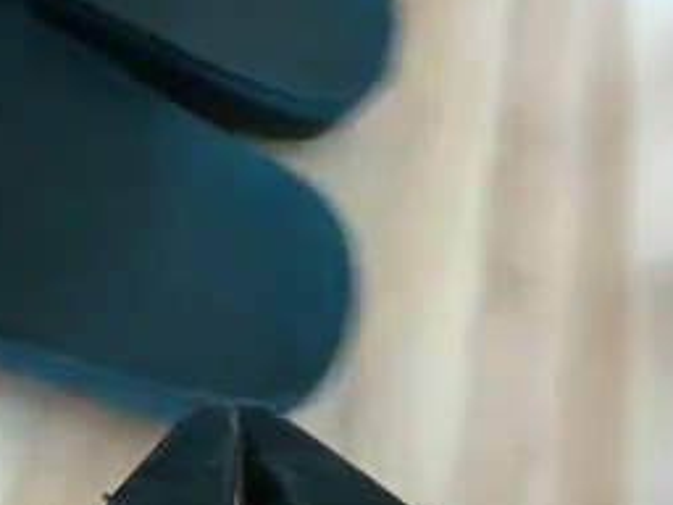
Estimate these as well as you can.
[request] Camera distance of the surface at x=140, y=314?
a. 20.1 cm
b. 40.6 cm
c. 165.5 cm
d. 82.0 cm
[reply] a
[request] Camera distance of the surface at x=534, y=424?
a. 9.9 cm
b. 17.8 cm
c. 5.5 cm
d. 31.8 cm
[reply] d
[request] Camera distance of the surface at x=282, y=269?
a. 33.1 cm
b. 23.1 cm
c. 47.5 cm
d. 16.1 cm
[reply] b
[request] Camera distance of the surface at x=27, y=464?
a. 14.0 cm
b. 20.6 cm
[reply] b
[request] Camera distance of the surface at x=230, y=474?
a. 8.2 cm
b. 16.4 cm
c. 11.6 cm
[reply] a
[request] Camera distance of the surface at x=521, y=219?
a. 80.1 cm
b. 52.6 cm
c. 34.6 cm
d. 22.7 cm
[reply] c
